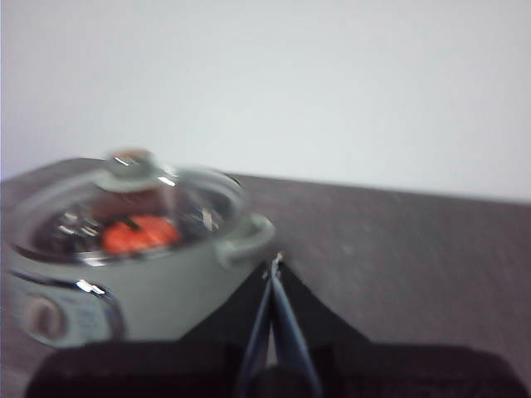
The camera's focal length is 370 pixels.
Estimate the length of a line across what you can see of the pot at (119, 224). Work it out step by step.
True span ≈ 23.1 cm
Opposite edges: (11, 254), (272, 237)
Apparent span = √((272 - 11)² + (254 - 237)²) = 262 px
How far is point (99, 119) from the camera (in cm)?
94.6
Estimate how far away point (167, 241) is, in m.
0.415
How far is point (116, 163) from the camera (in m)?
0.372
